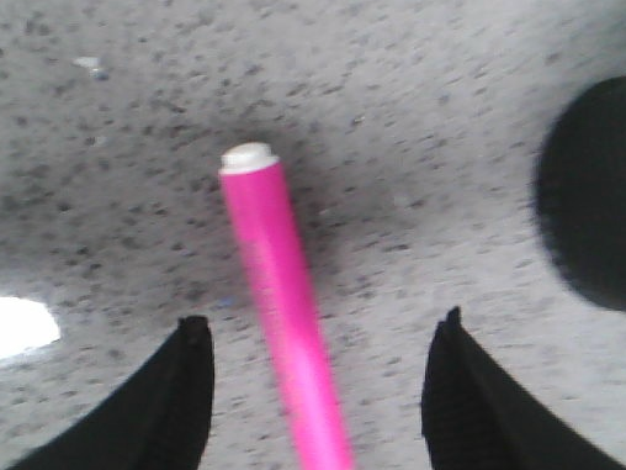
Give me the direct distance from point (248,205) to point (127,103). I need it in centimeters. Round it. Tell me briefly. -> About 4cm.
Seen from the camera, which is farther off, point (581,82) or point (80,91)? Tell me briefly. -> I'd go with point (581,82).
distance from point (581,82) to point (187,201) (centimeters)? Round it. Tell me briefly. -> My estimate is 13cm.
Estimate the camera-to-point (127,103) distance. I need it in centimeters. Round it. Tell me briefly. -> Around 16cm.
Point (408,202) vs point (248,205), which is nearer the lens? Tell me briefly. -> Point (248,205).
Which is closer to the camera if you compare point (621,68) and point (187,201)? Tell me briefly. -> Should be point (187,201).
